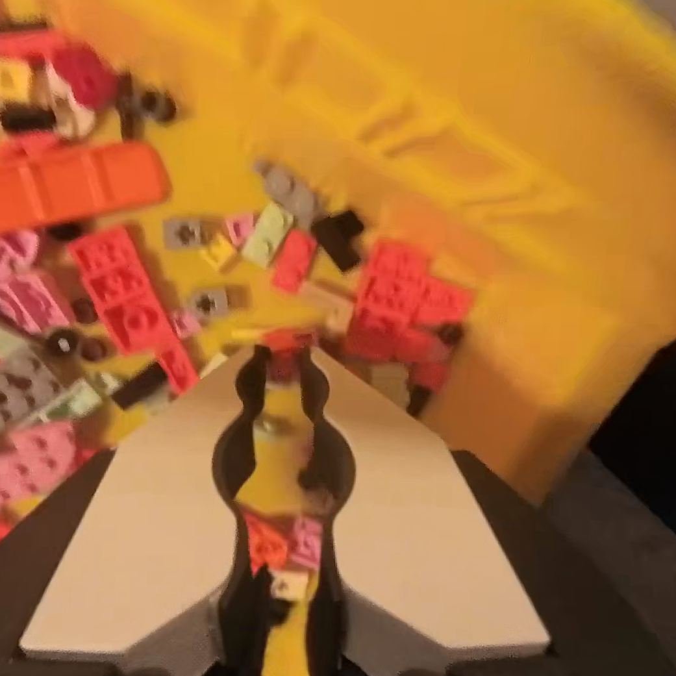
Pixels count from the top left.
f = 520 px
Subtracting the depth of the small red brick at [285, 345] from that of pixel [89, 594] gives -9 centimetres.
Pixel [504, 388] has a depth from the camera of 14 centimetres.
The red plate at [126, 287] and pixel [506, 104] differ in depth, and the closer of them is pixel [506, 104].
